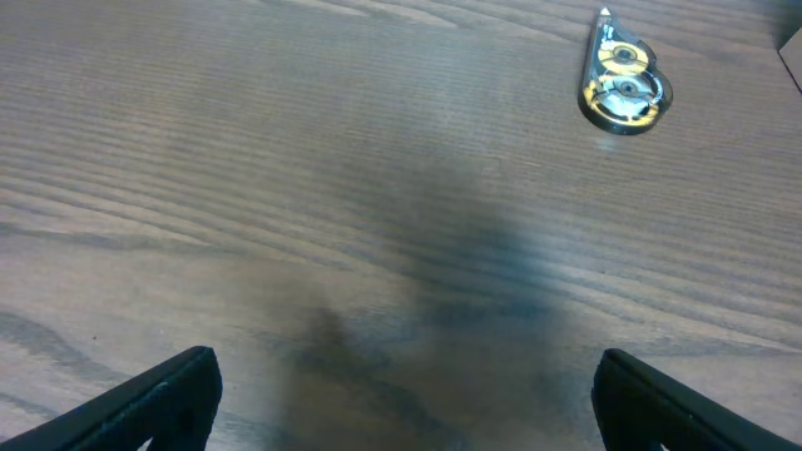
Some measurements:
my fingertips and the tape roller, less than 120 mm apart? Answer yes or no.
no
